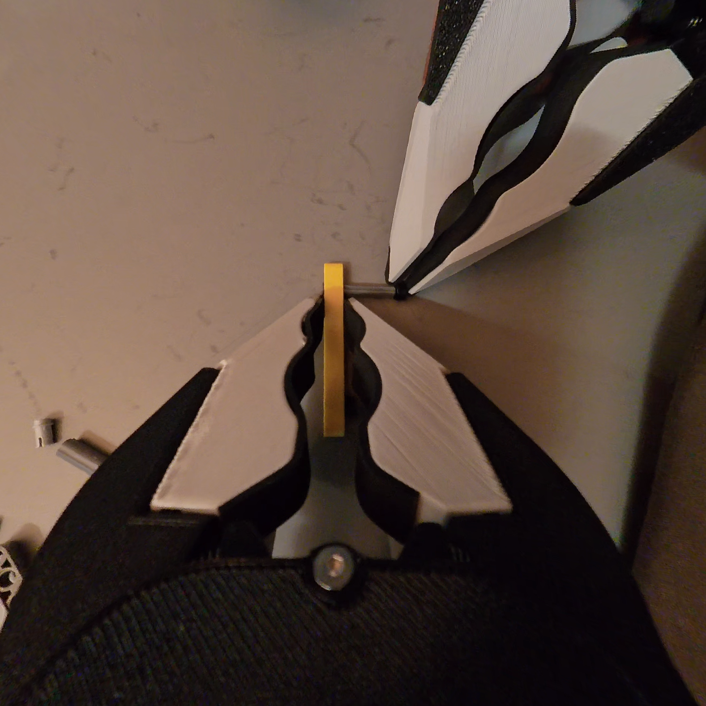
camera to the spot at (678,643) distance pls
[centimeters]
12.4cm

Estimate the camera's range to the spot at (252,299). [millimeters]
151mm

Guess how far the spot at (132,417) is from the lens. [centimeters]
13.7cm

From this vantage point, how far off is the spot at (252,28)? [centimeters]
17.6cm

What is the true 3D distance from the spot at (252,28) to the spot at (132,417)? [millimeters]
198mm

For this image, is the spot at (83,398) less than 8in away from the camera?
yes

